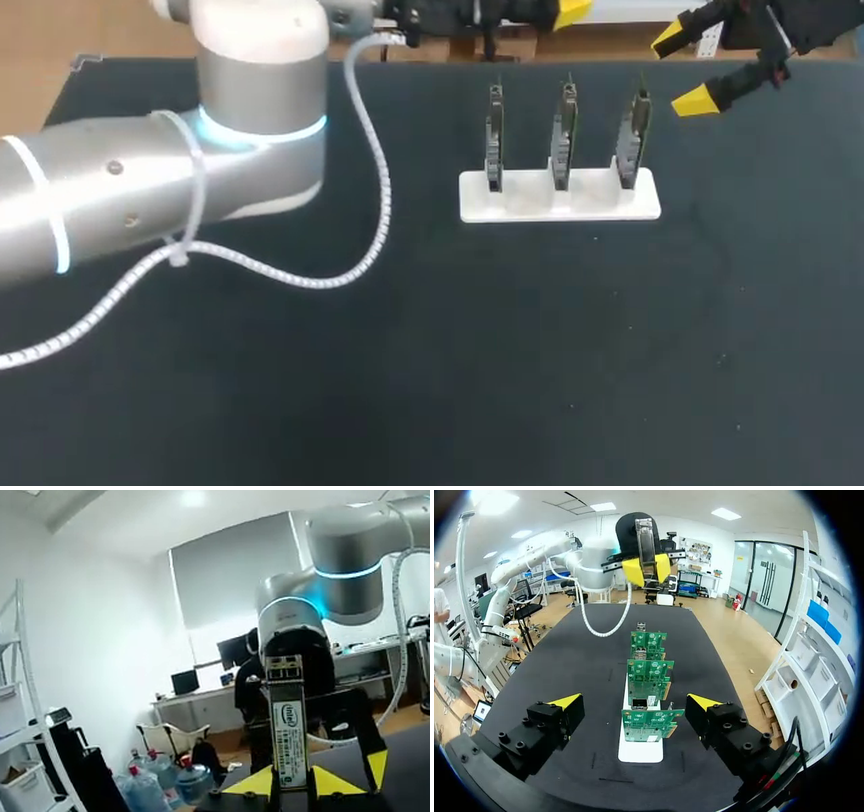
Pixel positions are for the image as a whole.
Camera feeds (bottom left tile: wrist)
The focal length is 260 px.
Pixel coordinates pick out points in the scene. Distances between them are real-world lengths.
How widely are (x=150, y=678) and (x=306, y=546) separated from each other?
2.37 metres

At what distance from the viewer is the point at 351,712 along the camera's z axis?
0.716ft

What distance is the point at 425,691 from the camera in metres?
1.93

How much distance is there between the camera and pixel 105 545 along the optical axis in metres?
2.56

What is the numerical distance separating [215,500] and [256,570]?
1010 millimetres

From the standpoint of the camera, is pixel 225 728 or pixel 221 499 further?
pixel 225 728

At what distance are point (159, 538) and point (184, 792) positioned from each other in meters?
2.68

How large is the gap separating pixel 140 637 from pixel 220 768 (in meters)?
1.72

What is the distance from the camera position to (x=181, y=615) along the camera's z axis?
131.14 inches

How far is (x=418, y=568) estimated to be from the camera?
215.7 centimetres

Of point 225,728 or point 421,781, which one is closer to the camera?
point 421,781

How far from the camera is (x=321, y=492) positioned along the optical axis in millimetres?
2308

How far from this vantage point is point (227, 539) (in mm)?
3026

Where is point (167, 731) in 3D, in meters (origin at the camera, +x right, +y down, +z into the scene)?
(-0.408, 0.617, 1.957)

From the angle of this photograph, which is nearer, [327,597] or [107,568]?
[327,597]

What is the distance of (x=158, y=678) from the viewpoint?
10.020ft

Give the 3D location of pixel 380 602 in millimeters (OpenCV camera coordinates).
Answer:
(235, -77, 311)
